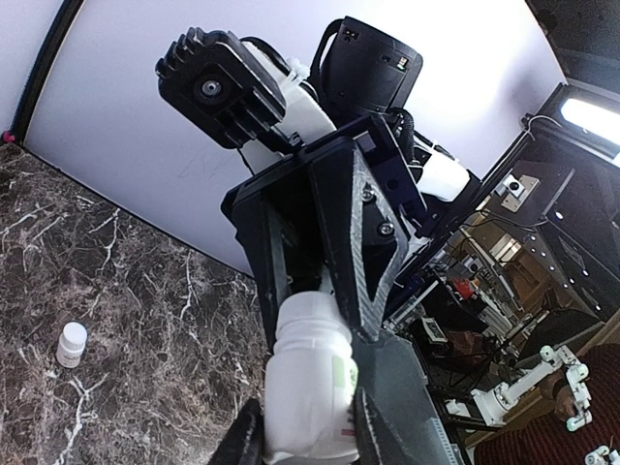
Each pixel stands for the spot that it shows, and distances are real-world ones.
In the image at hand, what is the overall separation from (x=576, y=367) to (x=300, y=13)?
3.737 ft

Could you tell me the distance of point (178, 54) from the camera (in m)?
0.109

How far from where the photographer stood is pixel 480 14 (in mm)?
549

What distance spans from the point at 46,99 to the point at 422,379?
3.988 ft

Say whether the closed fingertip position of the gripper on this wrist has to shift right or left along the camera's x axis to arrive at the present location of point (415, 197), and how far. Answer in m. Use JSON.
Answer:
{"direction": "right", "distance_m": 0.060}

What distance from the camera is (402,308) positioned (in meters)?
0.975

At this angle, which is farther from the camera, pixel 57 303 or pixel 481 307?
pixel 481 307

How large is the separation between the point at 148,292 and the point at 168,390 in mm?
179

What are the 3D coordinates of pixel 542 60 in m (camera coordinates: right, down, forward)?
(0.613, -0.443, 0.614)

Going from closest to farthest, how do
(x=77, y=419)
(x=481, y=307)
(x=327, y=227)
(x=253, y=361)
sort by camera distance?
1. (x=327, y=227)
2. (x=77, y=419)
3. (x=253, y=361)
4. (x=481, y=307)

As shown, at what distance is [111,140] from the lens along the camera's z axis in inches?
23.62

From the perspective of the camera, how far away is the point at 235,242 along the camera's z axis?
0.773 m

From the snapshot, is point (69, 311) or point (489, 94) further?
point (489, 94)

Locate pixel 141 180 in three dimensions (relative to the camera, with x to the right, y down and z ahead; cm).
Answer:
(-34.6, -11.6, 65.8)

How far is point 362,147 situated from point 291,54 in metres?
0.514

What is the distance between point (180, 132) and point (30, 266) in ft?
1.274

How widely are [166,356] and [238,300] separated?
232mm

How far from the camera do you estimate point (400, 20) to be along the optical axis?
1.823 feet

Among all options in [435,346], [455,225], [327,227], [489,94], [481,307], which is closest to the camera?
[327,227]

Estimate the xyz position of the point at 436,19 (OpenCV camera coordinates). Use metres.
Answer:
(0.281, -0.447, 0.556)

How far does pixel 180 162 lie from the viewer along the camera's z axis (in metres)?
0.653

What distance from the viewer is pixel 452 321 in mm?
3406

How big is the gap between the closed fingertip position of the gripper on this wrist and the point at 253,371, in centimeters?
47.8

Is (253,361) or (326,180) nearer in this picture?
(326,180)

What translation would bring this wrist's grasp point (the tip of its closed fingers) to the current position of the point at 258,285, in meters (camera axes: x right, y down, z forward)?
(-0.020, -0.034, 0.039)

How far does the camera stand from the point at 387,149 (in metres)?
0.161

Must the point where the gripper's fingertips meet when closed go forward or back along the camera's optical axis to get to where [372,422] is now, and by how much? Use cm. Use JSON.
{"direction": "back", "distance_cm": 2.0}
